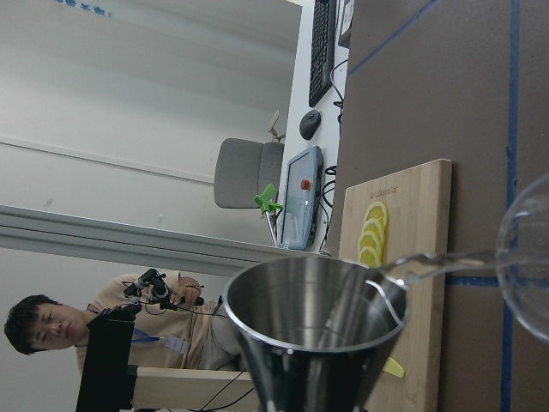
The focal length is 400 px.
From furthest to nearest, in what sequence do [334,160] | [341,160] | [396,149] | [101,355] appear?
[101,355], [334,160], [341,160], [396,149]

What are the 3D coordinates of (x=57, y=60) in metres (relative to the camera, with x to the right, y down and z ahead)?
(-1.347, -0.917, 2.468)

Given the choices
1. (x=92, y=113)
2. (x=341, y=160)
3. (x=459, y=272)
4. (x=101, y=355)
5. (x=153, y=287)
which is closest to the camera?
(x=459, y=272)

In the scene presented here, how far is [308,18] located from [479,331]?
140.6 cm

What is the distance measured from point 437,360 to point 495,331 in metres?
0.081

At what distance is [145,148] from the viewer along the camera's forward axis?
8.364 feet

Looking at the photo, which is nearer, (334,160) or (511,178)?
(511,178)

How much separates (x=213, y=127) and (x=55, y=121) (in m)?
0.959

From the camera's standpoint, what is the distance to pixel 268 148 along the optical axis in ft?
7.512

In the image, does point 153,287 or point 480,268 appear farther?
point 153,287

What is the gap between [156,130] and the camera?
2.588 metres

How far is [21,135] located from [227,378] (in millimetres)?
1991

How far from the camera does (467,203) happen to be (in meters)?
0.444

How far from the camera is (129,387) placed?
1170mm

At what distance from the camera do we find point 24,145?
2.341m

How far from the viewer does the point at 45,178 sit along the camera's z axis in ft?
7.729

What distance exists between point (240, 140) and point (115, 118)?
85.4cm

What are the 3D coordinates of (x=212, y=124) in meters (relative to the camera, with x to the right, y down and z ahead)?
(-0.425, -0.565, 2.705)

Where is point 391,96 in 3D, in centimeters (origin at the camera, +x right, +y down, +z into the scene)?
(18.6, -17.8, 63.6)

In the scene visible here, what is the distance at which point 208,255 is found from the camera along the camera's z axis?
2.179ft

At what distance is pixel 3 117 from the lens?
7.666 ft

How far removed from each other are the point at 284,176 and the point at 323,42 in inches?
17.86

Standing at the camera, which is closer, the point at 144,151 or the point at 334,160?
the point at 334,160
